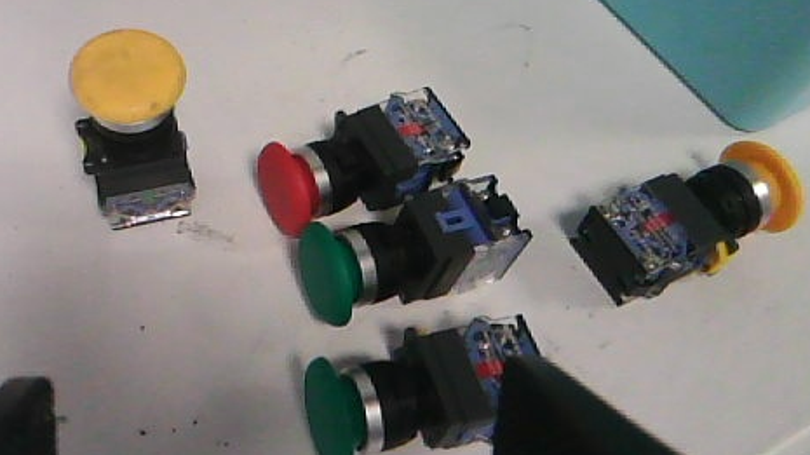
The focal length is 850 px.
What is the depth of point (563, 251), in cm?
33.9
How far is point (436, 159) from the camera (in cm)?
31.6
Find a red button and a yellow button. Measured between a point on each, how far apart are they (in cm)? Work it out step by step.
Red button: at (286, 182), depth ≈ 30.5 cm
Yellow button: at (128, 72), depth ≈ 26.9 cm
Offset across the image ≈ 6.0 cm
Depth offset = 30.5 - 26.9 = 3.6 cm
Straight-line distance = sqrt(offset across the image^2 + depth offset^2) = sqrt(6.0^2 + 3.6^2) = 7.0 cm
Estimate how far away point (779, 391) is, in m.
0.32
